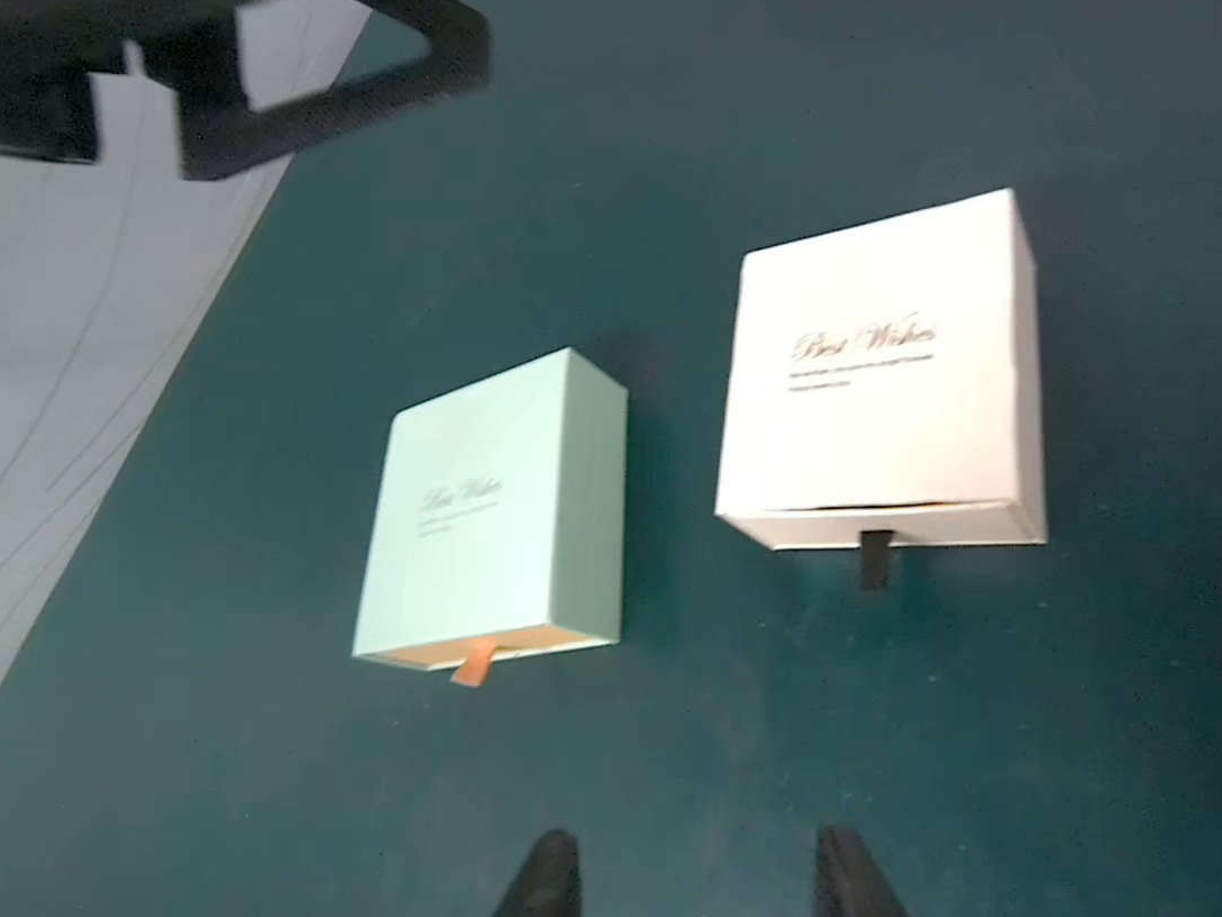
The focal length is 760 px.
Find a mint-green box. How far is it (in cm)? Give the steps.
Pixel: (503, 477)
Endpoints: (486, 644), (495, 375)
Size in pixels = √((495 - 486)² + (644 - 375)²) = 269 px
Physical size ≈ 9.5 cm
Distance = focal length · physical size / size in pixels = 760 · 9.5 / 269 = 26.8 cm
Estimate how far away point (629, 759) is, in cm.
24.1
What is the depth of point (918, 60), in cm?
28.6
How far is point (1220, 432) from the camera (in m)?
0.19
